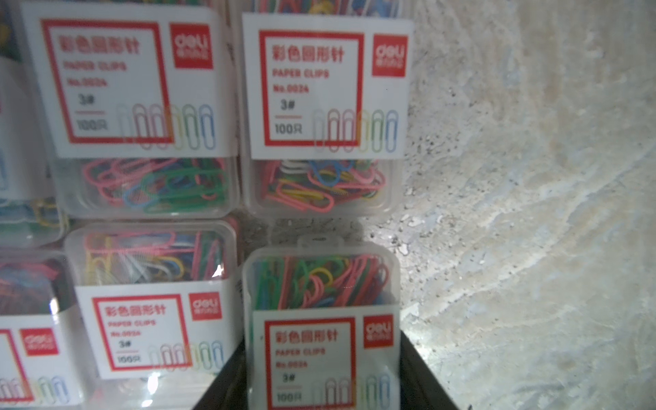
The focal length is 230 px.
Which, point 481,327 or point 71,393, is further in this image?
point 481,327

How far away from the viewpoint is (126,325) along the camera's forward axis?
3.19 inches

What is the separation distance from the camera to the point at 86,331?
0.08m

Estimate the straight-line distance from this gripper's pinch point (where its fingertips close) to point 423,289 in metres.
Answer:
0.06

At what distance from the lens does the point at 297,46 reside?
64 millimetres

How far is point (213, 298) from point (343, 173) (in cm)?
6.1

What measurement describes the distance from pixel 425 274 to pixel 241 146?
102mm

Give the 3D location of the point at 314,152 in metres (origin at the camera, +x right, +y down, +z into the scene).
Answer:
(-0.003, -0.016, 0.071)

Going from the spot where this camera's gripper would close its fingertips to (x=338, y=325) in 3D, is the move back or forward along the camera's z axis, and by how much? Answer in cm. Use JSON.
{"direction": "back", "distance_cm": 3.0}

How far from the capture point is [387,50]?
6.6 cm

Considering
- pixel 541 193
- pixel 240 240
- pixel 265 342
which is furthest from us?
pixel 541 193

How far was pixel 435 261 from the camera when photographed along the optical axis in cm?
11.5

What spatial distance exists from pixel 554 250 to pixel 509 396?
88 mm

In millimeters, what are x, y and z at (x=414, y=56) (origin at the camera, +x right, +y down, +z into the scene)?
(37, -58, 93)

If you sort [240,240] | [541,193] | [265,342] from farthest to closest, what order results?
1. [541,193]
2. [240,240]
3. [265,342]

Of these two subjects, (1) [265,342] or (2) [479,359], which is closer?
(1) [265,342]

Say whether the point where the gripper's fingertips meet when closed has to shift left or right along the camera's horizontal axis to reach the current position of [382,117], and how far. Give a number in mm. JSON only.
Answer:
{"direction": "right", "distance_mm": 18}

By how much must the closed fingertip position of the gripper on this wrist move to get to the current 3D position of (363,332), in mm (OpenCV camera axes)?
(11, -17, -29)

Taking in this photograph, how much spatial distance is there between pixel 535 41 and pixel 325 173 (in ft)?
0.35

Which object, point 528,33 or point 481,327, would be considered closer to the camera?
point 528,33

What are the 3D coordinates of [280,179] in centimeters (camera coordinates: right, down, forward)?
(-1.4, -0.9, 7.4)

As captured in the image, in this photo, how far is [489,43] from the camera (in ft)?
0.31

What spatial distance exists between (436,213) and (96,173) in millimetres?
131

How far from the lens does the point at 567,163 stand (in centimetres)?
10.9

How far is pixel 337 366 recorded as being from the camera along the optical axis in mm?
65

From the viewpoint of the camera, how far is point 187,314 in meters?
0.08

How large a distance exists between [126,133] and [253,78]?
0.131 feet
